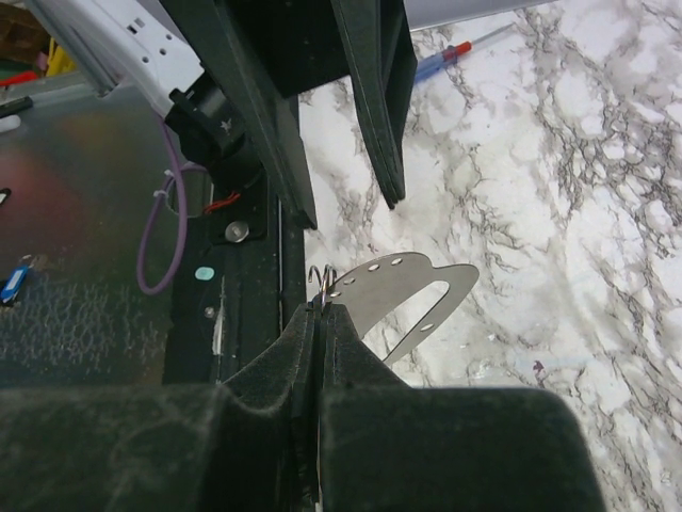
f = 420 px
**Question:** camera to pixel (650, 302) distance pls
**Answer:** I'd say 14.9 inches.

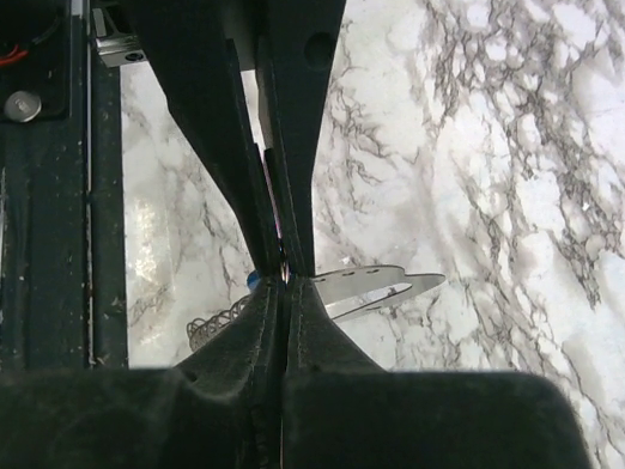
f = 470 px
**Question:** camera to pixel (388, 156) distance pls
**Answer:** I'd say 16.3 inches.

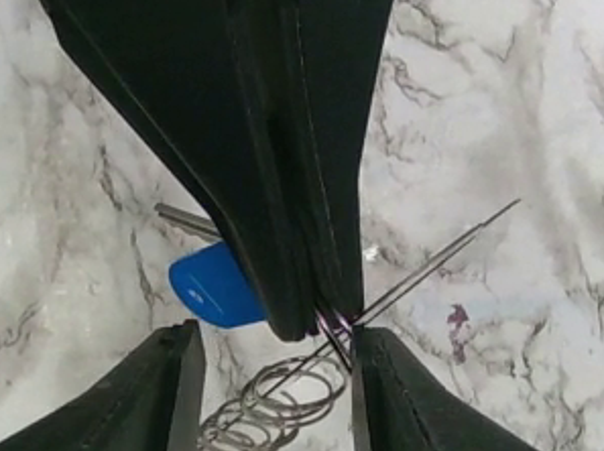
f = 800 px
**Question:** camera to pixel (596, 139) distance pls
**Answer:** I'd say 14.0 inches.

